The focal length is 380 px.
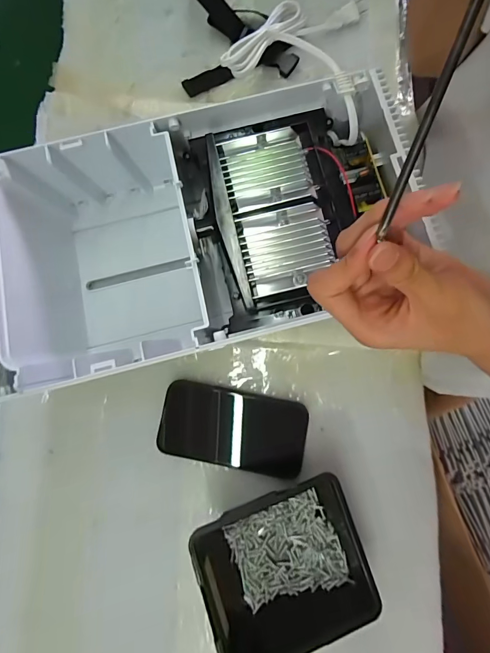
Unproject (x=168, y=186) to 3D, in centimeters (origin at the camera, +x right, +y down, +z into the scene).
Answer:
(-8.6, -16.3, 41.5)

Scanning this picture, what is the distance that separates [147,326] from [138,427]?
0.354 feet

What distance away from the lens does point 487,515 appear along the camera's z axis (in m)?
0.969

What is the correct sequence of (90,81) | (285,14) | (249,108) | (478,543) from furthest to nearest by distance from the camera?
(478,543), (90,81), (285,14), (249,108)

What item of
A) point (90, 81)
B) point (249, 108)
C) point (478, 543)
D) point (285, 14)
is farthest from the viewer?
point (478, 543)

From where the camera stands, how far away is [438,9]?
228 mm

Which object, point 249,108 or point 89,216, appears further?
point 89,216

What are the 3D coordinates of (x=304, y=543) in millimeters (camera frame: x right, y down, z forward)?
(61, 204, 432)

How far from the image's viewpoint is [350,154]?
321 mm

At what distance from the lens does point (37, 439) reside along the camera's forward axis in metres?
0.455

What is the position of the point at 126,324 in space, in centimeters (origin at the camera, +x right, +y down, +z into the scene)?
(-12.6, -1.0, 42.9)

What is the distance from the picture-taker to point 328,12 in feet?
1.319

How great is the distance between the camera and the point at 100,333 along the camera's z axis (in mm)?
429

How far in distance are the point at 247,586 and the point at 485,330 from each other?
1.172ft

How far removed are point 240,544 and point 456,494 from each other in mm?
754

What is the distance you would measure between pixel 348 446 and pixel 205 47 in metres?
0.500

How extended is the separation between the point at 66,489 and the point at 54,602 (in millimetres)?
93

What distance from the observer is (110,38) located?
0.437m

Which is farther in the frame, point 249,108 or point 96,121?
point 96,121

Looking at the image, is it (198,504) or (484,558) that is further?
(484,558)

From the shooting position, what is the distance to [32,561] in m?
0.436

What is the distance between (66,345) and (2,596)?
0.231 m

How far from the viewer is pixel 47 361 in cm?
33.5
